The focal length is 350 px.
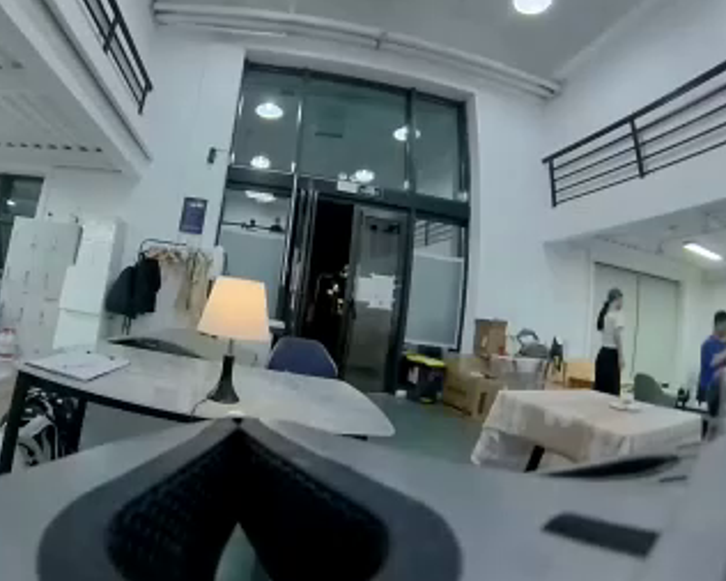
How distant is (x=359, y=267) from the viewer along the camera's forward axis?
14.843 ft

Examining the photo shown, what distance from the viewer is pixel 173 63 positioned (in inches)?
137.41

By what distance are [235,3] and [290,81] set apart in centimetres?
132.2

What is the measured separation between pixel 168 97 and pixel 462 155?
4240mm

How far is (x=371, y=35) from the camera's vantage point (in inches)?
159.85

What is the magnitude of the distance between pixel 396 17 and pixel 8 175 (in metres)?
5.858

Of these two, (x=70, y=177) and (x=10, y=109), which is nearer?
(x=10, y=109)

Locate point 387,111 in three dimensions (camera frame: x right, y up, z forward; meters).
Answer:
(0.469, 2.549, 4.835)

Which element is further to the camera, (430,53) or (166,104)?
(430,53)

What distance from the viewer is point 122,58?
253.4 cm

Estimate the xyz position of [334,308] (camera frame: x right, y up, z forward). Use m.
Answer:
(-0.347, -0.230, 4.418)

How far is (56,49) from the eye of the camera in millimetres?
1293

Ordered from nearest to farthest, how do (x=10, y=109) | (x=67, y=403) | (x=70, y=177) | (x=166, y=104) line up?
(x=67, y=403) → (x=10, y=109) → (x=70, y=177) → (x=166, y=104)

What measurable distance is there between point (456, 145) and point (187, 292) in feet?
14.246

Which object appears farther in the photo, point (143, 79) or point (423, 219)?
point (423, 219)

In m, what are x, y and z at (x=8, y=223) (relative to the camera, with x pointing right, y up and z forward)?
(-4.448, 0.786, 2.850)

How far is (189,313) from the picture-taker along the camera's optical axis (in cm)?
342.0

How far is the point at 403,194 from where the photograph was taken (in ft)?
15.450

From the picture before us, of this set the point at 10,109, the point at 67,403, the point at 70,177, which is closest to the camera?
the point at 67,403

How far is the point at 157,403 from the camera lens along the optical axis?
2.492ft

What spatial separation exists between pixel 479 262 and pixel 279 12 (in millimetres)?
4117

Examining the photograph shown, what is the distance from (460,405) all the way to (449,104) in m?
4.230

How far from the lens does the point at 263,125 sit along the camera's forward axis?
415.7 centimetres
